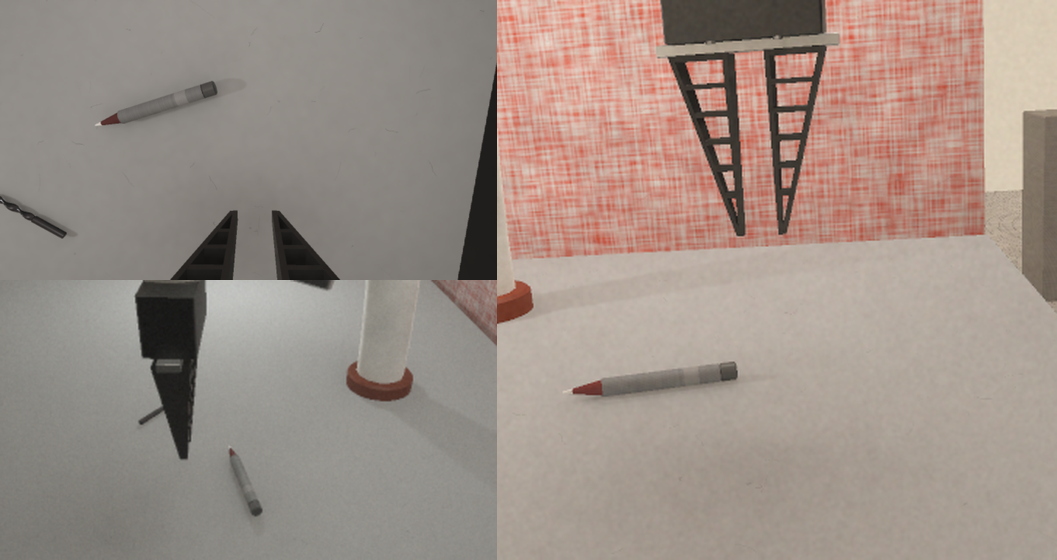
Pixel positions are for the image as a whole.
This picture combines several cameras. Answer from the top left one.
The alignment correction needed for the drill bit in the end effector's frame is 211 mm left and 66 mm down.
The approach depth from the fingertips to the marker is about 95 mm.
The gripper is lined up with the marker once it moves 77 mm left and 47 mm up.
For the fingertips to be even with the drill bit, the arm must advance 102 mm.
